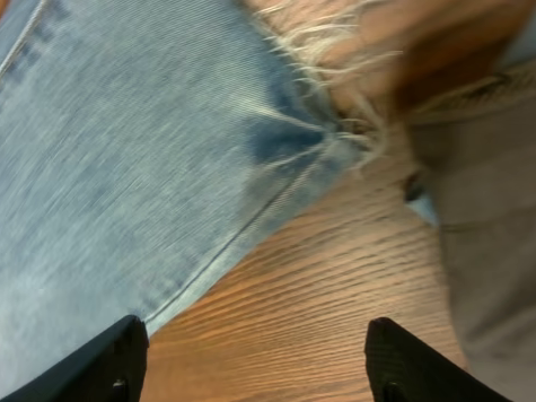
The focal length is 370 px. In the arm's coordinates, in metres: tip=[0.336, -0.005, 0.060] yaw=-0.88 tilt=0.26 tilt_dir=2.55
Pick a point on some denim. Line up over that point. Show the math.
Denim: pixel (137, 142)
Spot straight below the gripper: (296, 209)
Offset right in the image ≈ -0.072 m
Offset up in the image ≈ 0.022 m
Image right, in the arm's axes = (cos(yaw), sin(yaw)) = (cos(-0.88), sin(-0.88)) = (0.637, -0.771)
Image up, in the arm's axes = (-sin(yaw), cos(yaw)) = (0.771, 0.637)
Move = offset right × image right + offset up × image up = -0.072 × (0.637, -0.771) + 0.022 × (0.771, 0.637) = (-0.029, 0.070) m
Goal = tip + move = (0.336, -0.005) + (-0.029, 0.070) = (0.307, 0.065) m
Length of the move = √((-0.029)² + 0.070²) = 0.076 m
Lined up before the move (within 0.02 m)? 0.076 ≥ 0.02, so no
